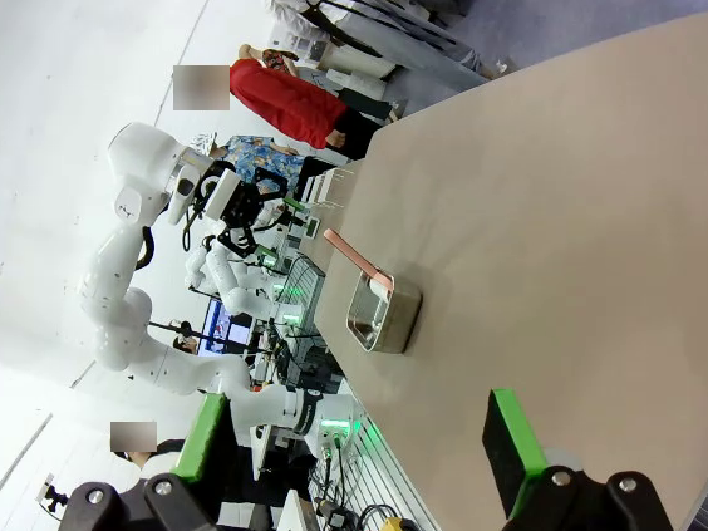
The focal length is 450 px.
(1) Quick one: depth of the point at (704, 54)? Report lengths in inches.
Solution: It's 11.3 inches away.
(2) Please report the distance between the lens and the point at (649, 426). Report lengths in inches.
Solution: It's roughly 10.6 inches from the lens.
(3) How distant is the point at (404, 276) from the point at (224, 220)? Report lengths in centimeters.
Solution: It comes to 32.2 centimeters.
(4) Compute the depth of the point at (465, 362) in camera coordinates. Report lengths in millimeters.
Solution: It's about 538 millimeters away.
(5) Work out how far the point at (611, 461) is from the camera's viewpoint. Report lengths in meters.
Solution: About 0.291 meters from the camera.
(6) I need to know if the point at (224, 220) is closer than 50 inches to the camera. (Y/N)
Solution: Y
